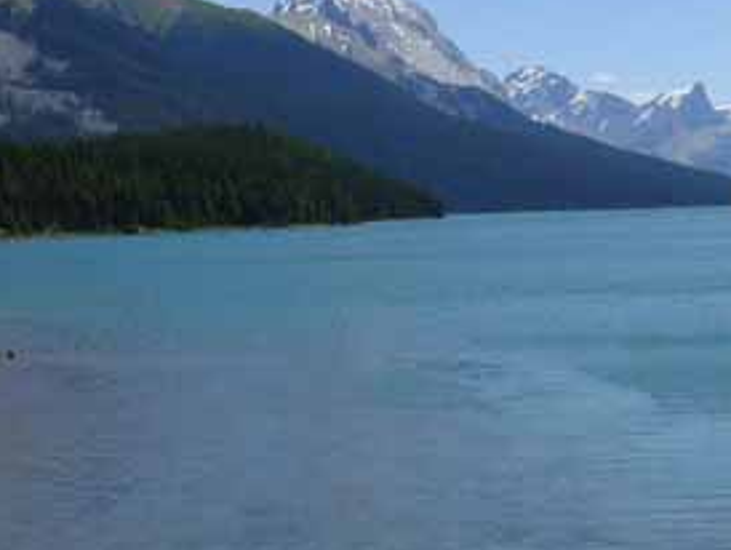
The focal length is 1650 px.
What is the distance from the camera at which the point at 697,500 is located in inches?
1657

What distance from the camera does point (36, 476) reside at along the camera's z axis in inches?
1890

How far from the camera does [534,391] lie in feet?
223

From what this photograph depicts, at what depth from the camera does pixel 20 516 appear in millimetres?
41885

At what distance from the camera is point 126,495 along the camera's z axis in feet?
146
